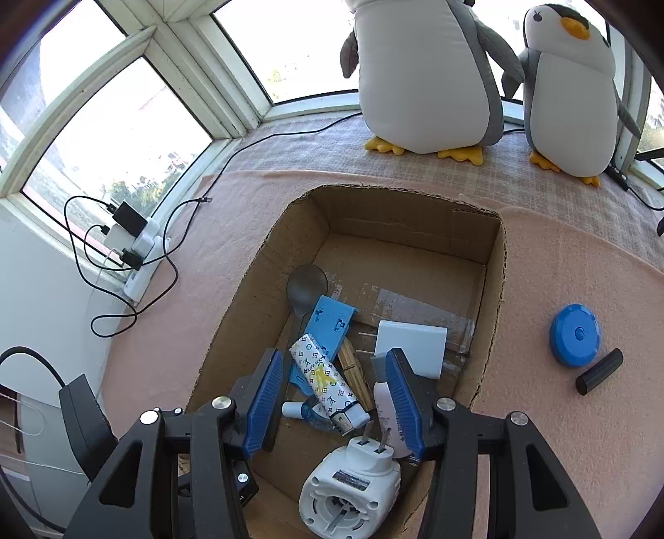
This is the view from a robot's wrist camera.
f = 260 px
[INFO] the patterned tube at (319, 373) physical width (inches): 0.9
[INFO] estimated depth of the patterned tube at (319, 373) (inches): 6.8
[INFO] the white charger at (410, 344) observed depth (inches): 6.2
